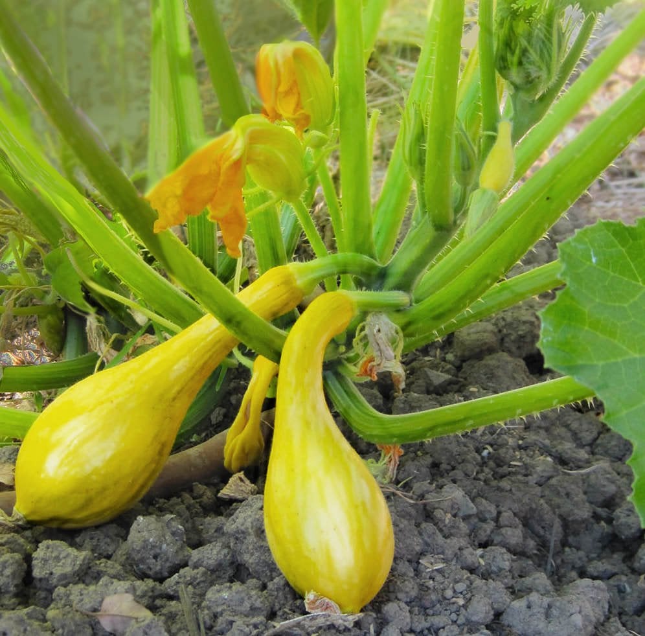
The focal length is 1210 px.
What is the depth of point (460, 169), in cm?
54.4
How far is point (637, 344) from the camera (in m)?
0.480
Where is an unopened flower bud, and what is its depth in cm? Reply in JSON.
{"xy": [295, 85], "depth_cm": 52.4}
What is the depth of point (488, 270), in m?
0.545
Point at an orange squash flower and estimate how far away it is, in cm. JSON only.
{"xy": [228, 177], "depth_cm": 44.4}
